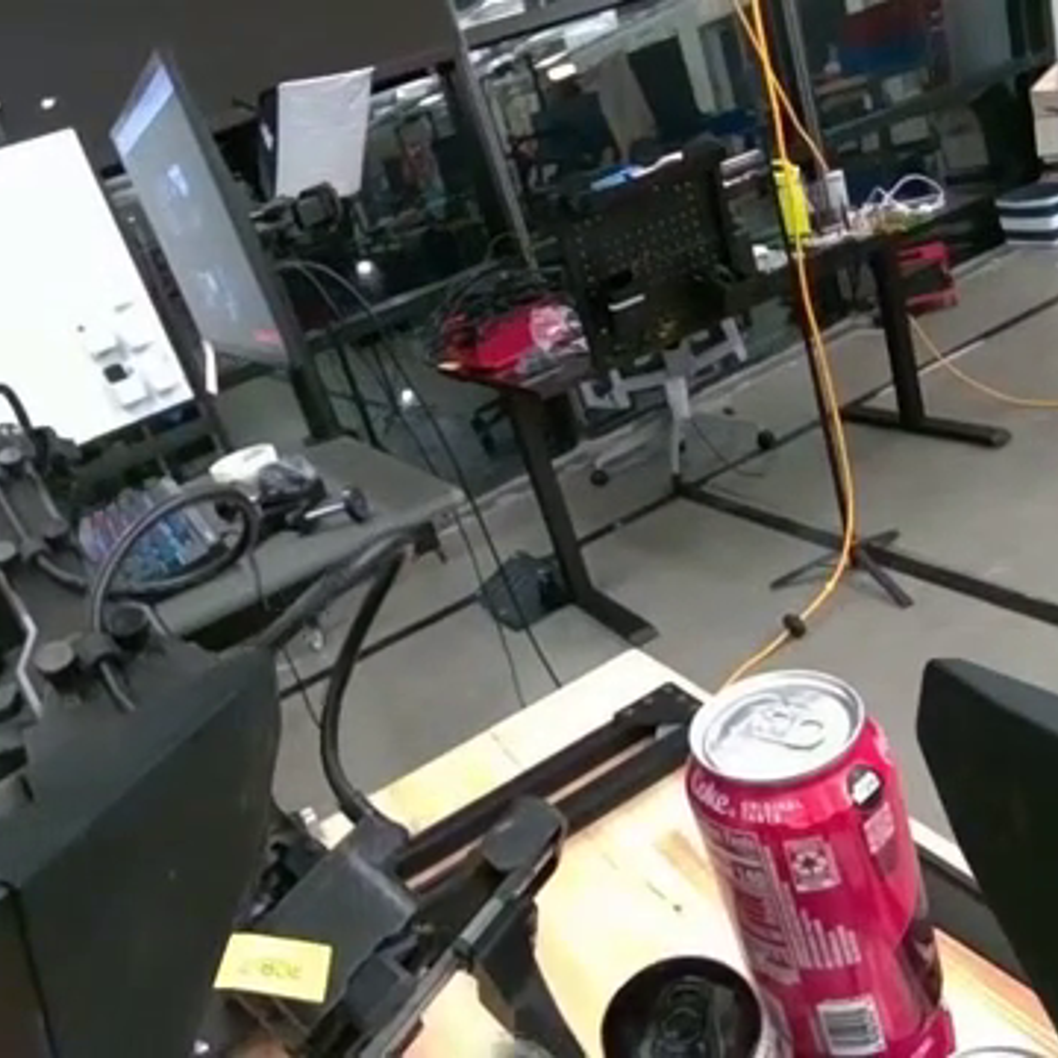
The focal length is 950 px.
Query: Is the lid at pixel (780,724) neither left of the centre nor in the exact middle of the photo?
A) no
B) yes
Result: B) yes
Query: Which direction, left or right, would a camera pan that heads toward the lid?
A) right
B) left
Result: A) right
